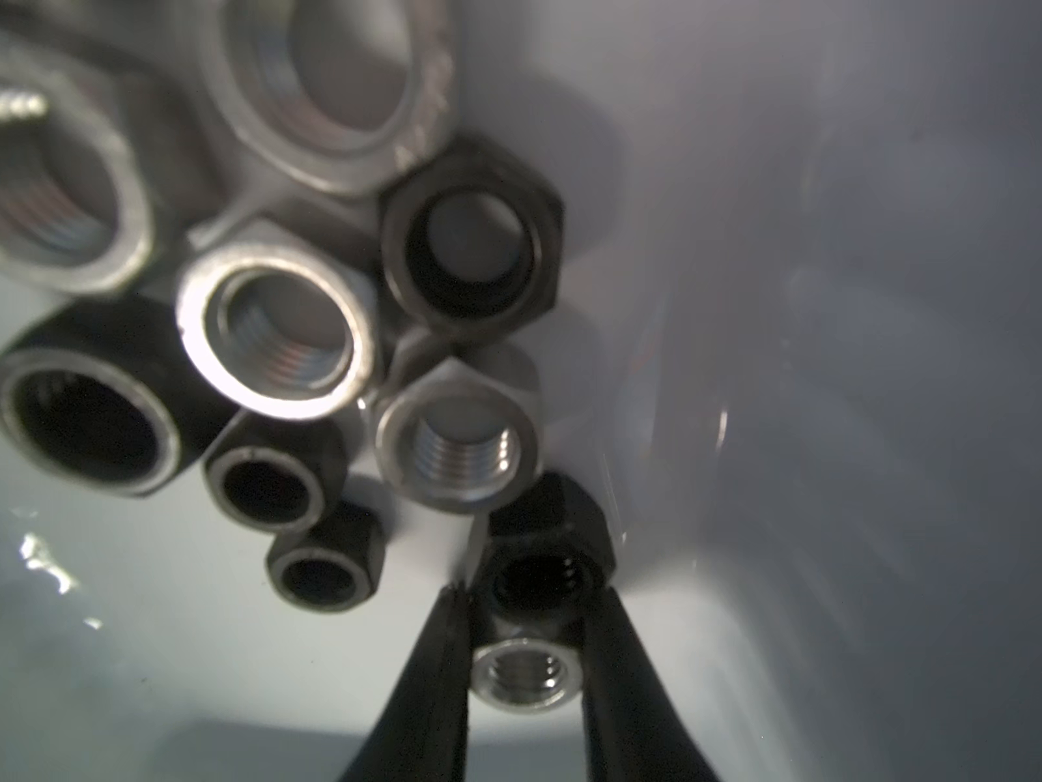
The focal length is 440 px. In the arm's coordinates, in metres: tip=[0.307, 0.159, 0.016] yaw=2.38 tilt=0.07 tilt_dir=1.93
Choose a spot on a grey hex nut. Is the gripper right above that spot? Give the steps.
Grey hex nut: pixel (50, 153)
Where the gripper would land: (508, 630)
Gap right in the picture ≈ -0.055 m
Gap up in the picture ≈ 0.087 m
Picture right, in the arm's axes = (cos(yaw), sin(yaw)) = (cos(2.38), sin(2.38)) = (-0.724, 0.690)
Picture up, in the arm's axes = (-sin(yaw), cos(yaw)) = (-0.690, -0.724)
Move = gap right · picture right + gap up · picture up = -0.055 · (-0.724, 0.690) + 0.087 · (-0.690, -0.724) = (-0.020, -0.101) m
Goal = tip + move = (0.307, 0.159) + (-0.020, -0.101) = (0.287, 0.058) m
Distance to move = √((-0.020)² + (-0.101)²) = 0.103 m
Lined up (within 0.02 m)? 0.103 ≥ 0.02, so no
